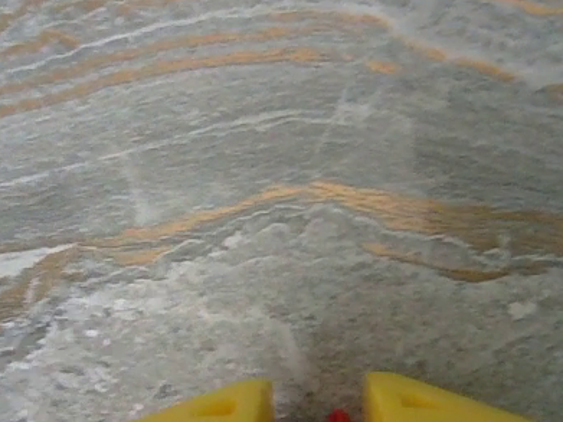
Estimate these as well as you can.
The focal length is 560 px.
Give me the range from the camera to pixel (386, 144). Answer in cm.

9.0 cm

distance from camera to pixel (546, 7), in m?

0.080 m

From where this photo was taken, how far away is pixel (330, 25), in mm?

91 mm

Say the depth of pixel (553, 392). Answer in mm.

85 mm

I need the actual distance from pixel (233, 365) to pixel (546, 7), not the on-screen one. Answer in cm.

7.9 cm

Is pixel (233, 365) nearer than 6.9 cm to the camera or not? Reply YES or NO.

NO

